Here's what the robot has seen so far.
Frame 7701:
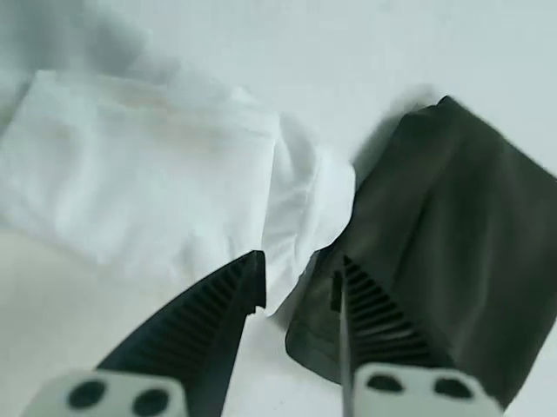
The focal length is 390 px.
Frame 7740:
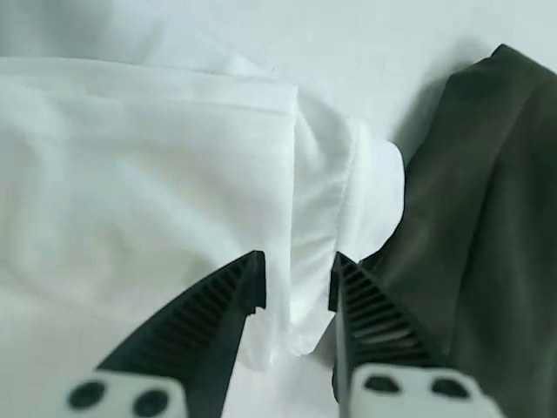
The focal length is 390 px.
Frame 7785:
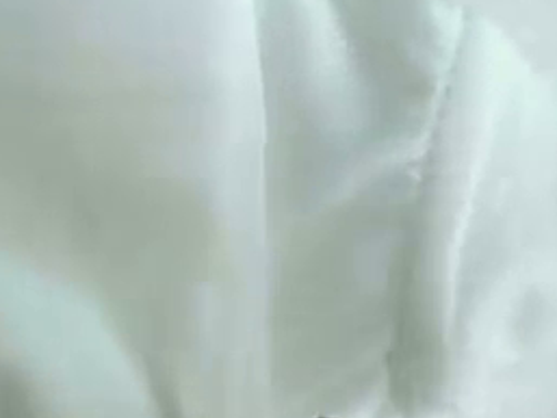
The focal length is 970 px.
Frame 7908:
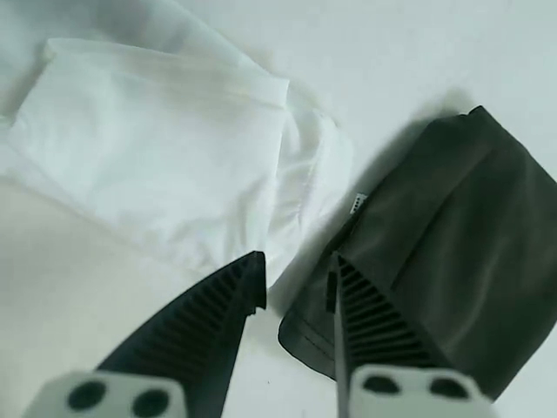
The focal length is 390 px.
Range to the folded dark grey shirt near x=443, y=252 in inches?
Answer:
8.7
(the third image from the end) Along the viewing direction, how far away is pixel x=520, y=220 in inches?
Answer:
6.7
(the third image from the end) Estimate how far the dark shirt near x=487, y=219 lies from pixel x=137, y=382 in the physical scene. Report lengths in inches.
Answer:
6.0
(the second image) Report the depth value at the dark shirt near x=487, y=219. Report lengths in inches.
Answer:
6.7
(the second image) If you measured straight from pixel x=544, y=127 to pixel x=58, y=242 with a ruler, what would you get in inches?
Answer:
8.1
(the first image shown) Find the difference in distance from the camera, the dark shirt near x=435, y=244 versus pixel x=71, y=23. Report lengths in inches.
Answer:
1.2
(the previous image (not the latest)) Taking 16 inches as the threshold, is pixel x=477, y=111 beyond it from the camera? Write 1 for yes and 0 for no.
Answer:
0
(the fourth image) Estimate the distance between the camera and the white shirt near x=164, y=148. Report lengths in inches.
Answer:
7.9
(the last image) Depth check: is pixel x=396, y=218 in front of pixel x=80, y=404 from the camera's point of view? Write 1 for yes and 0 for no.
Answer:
0
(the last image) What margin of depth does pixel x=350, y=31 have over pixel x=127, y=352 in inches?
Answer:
4.9
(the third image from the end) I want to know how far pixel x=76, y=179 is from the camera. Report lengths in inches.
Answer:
5.8
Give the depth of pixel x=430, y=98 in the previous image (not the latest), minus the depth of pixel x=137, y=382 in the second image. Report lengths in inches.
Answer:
3.7
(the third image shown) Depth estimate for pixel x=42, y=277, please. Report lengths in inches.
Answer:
6.2
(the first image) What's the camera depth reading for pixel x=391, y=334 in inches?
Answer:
3.6
